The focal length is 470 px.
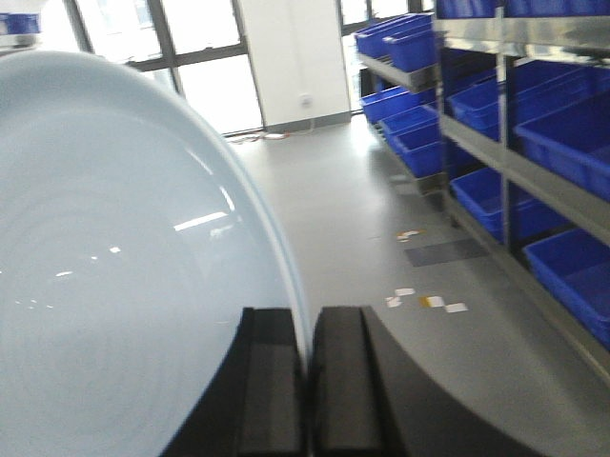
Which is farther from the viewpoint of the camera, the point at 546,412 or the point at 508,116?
the point at 508,116

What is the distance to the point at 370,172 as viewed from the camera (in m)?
3.319

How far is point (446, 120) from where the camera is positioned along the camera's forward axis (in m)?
2.135

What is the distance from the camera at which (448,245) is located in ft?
7.173

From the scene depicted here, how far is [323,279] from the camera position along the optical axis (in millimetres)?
2103

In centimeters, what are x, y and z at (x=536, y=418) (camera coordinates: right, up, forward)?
(61.1, -54.6, 126.8)

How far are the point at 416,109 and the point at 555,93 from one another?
1.503 metres

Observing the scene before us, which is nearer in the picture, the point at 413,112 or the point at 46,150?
the point at 46,150

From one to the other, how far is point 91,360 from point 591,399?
4.870 feet

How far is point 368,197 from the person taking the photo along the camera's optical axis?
2903mm

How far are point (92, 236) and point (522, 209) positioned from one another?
1.800 meters

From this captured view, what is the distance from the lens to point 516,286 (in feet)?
5.964

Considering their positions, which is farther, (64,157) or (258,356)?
(64,157)

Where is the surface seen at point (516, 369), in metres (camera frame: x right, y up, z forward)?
(0.631, -0.472, 1.433)

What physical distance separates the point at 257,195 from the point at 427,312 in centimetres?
172.4

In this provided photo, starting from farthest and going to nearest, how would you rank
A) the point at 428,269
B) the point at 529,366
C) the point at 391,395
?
the point at 428,269 → the point at 529,366 → the point at 391,395

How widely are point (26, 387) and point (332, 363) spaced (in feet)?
0.409

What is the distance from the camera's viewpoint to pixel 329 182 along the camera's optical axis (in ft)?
10.796

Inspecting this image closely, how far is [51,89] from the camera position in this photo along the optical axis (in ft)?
0.512

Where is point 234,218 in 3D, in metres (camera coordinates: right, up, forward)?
(-0.021, -0.002, 0.145)

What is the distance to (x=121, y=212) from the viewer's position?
0.156 metres

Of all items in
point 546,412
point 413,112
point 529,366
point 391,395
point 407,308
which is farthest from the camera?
point 413,112
